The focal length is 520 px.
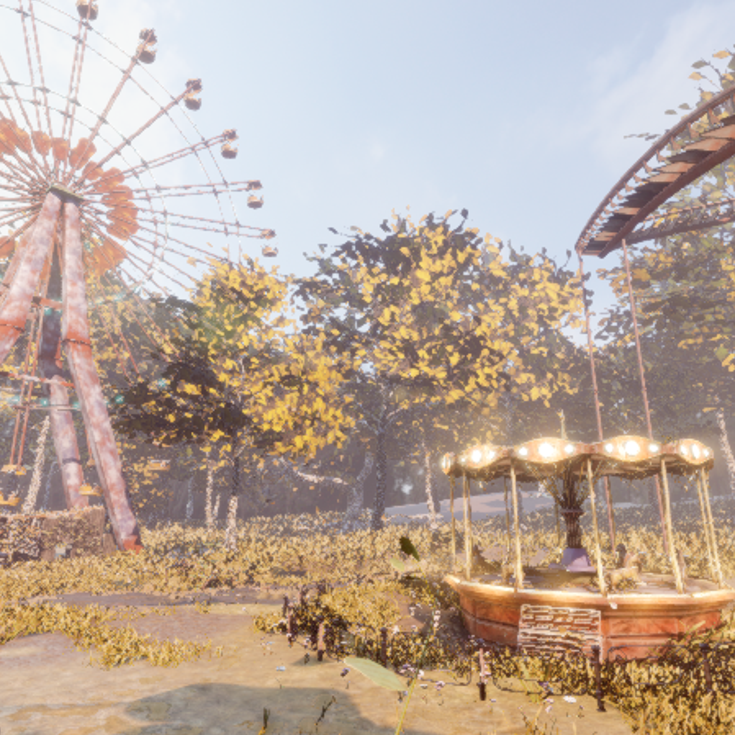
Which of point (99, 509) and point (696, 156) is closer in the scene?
point (696, 156)

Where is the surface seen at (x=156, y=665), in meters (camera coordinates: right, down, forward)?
(-4.59, 6.47, 11.17)

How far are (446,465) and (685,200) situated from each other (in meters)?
49.4

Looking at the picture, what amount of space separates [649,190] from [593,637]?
1356cm

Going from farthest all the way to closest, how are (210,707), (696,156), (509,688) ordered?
1. (696,156)
2. (509,688)
3. (210,707)

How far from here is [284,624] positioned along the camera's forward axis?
14.4 metres

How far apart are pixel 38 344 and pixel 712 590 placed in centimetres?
4145

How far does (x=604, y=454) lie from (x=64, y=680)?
13.0m

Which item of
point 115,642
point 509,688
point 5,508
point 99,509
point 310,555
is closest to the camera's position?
point 509,688

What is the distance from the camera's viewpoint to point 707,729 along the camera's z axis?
7855 mm

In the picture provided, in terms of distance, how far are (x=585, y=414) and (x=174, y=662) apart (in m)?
50.2

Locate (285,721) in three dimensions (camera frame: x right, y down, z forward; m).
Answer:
(-1.33, 5.76, 8.38)

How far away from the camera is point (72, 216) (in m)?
40.0

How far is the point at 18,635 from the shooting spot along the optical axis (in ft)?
45.3

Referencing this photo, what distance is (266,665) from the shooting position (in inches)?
450

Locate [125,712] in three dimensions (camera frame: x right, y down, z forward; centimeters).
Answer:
(-409, 583, 866)

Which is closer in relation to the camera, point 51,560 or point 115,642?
point 115,642

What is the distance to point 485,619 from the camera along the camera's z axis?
47.0 ft

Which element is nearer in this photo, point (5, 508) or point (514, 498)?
point (514, 498)

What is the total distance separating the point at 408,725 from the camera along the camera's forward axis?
8.21 metres

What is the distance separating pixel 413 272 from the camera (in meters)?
47.5

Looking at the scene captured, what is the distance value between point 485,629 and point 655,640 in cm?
412

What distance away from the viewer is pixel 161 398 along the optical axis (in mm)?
30957
